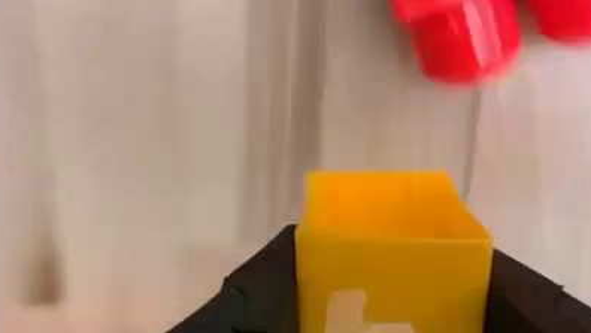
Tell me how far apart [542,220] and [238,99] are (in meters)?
0.104

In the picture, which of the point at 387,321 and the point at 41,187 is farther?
the point at 41,187

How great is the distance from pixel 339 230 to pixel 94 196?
0.399 ft

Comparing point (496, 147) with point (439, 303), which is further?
point (496, 147)

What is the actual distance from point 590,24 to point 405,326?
0.089 m

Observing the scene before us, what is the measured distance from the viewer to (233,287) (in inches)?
2.98

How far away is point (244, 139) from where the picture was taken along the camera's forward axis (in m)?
0.157

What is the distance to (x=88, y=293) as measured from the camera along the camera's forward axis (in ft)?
0.599

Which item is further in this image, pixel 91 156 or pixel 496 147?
pixel 91 156

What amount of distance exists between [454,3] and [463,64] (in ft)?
0.050

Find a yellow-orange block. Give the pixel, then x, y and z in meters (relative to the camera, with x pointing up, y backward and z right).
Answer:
[391, 282], at (-0.018, -0.074, 0.015)

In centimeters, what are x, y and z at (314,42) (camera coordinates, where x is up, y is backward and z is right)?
(3.7, -14.5, 0.6)

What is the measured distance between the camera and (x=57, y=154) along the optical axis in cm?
17.0

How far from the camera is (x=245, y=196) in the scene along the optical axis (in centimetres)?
16.2

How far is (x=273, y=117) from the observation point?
0.153 metres

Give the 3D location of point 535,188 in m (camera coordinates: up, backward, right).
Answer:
(-0.007, -0.146, 0.075)

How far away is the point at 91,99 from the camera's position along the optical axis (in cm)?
16.2

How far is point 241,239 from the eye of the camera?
0.166 m
